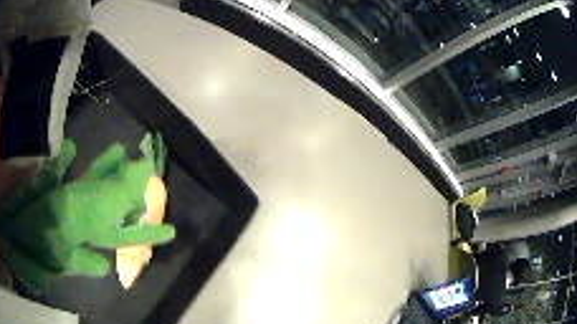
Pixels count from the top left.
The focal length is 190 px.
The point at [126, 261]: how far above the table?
Approximately 2.0 inches
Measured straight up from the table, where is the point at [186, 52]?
Approximately 0.0 inches
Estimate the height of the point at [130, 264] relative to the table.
Approximately 1.9 inches
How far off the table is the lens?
Approximately 13.6 inches
